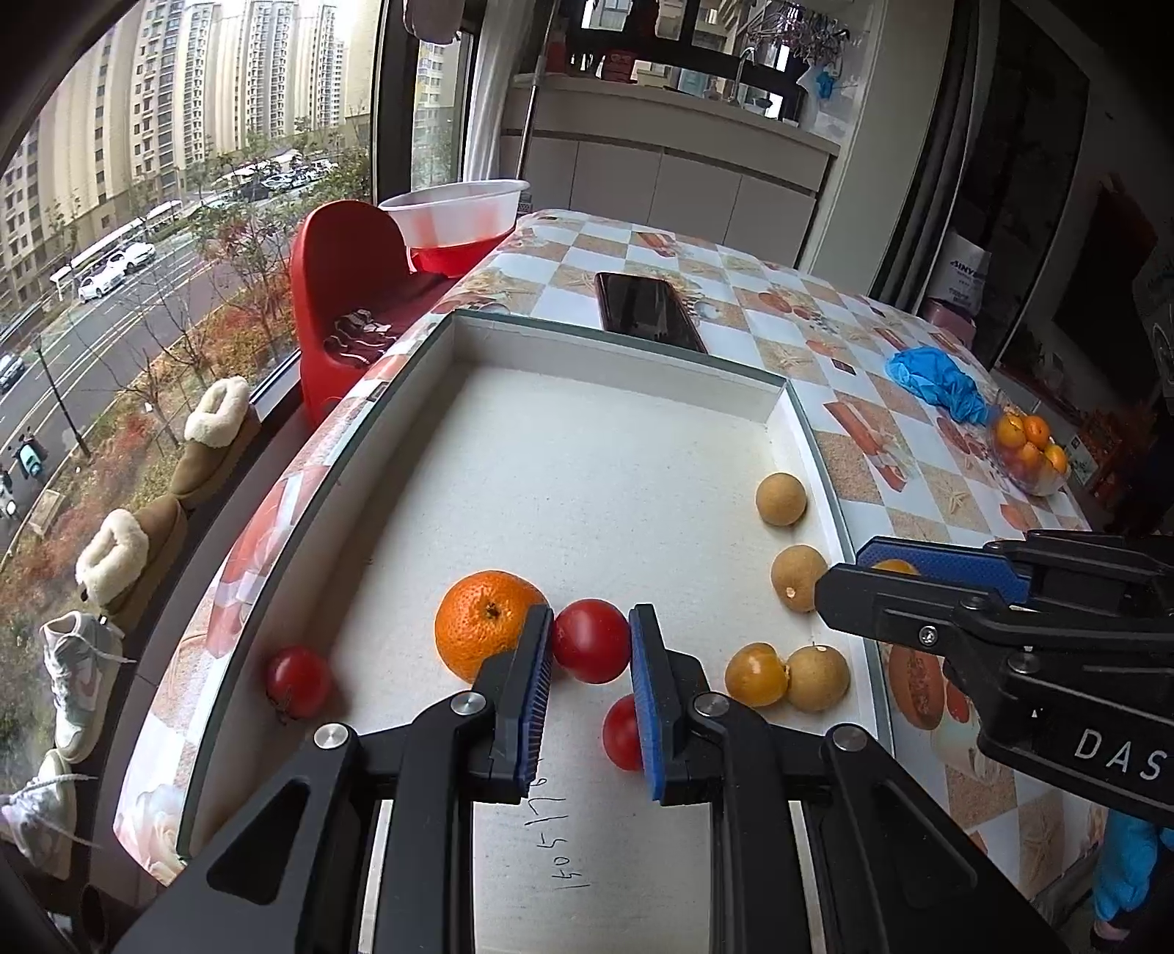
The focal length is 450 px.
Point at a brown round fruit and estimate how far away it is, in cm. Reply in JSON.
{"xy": [780, 498], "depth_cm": 20.3}
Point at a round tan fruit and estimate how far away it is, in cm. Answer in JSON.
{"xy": [797, 568], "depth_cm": 17.2}
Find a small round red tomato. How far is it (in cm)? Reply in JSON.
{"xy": [621, 737], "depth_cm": 12.0}
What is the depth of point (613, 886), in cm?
10.1
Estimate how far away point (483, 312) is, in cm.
24.6
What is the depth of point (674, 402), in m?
0.272
